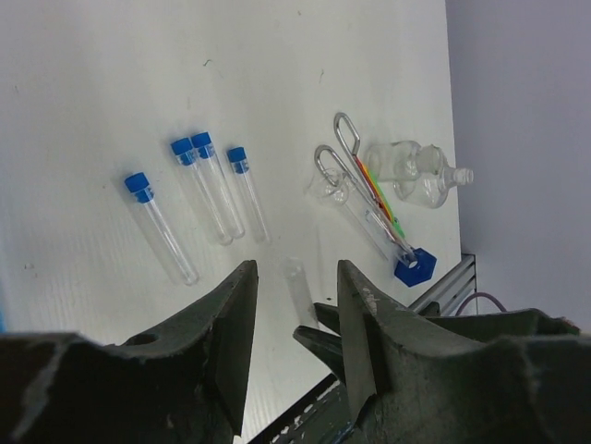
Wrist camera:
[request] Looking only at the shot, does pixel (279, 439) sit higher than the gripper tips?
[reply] No.
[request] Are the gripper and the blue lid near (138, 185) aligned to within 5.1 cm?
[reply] no
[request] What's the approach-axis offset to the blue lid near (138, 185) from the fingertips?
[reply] 3.1 in more.
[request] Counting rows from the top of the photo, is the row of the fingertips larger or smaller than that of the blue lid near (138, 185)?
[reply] The row number is larger for the fingertips.
